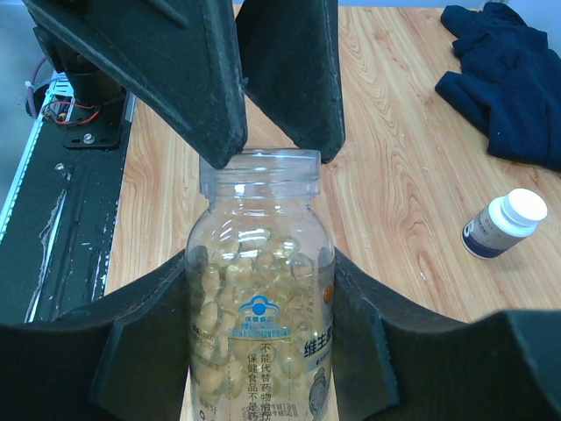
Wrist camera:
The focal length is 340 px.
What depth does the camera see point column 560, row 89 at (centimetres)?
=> Approximately 52.6 centimetres.
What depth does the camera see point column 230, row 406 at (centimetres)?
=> Approximately 10.1 centimetres.
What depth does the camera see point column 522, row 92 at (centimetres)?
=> Approximately 51.7 centimetres.
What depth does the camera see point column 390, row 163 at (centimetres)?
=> Approximately 47.8 centimetres.
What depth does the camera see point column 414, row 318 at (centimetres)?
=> Approximately 7.0 centimetres.
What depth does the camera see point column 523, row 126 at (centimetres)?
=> Approximately 48.6 centimetres.
